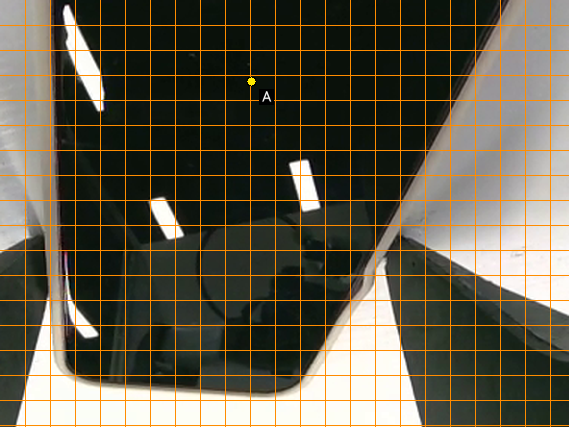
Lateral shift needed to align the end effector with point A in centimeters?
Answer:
0.6 centimeters to the right
